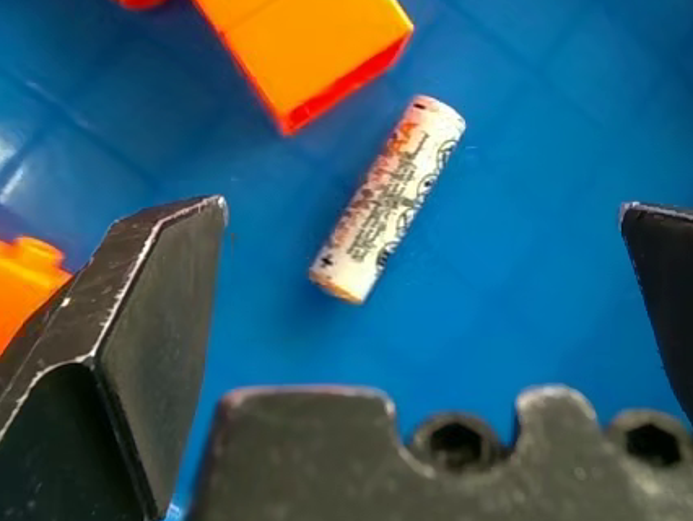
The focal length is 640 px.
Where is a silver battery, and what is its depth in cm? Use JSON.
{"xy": [389, 197], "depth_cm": 14.0}
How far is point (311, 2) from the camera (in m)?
0.120
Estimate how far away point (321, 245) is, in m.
0.146
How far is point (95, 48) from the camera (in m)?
0.142
